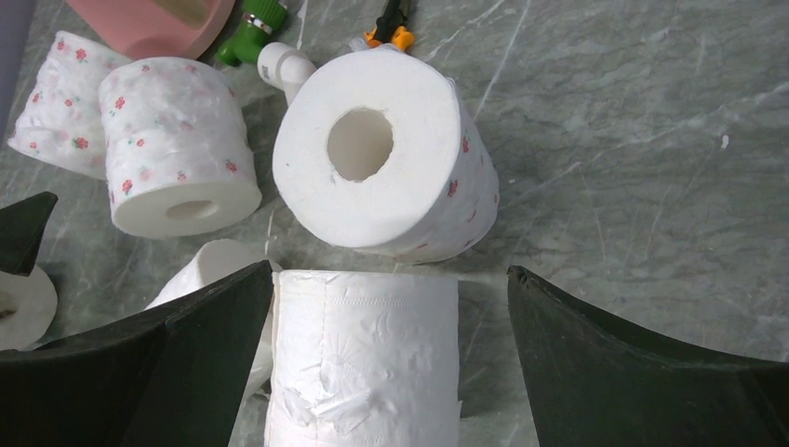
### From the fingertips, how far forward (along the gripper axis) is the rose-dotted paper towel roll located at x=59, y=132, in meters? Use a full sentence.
Only counting the approach direction, the rose-dotted paper towel roll located at x=59, y=132 is forward of the fingertip plane by 0.201m.

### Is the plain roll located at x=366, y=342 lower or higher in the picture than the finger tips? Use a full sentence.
In the picture, the plain roll located at x=366, y=342 appears lower than the finger tips.

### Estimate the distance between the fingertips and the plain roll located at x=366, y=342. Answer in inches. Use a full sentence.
Measured at the fingertips, my distance to the plain roll located at x=366, y=342 is 2.7in.

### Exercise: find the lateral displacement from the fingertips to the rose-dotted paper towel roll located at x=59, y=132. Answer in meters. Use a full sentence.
The left-right offset of the rose-dotted paper towel roll located at x=59, y=132 with respect to the end effector is 0.295m left.

